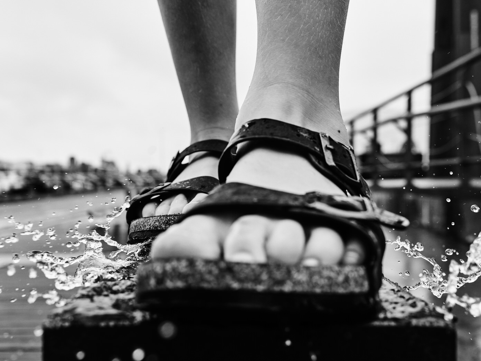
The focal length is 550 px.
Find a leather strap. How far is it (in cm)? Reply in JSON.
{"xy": [302, 142], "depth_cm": 28.0}
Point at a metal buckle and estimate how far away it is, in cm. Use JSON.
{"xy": [331, 158], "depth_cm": 28.4}
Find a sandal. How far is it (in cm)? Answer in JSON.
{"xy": [280, 278], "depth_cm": 20.5}
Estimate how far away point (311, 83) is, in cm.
30.3
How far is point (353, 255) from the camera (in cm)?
22.6
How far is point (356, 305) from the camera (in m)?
0.21
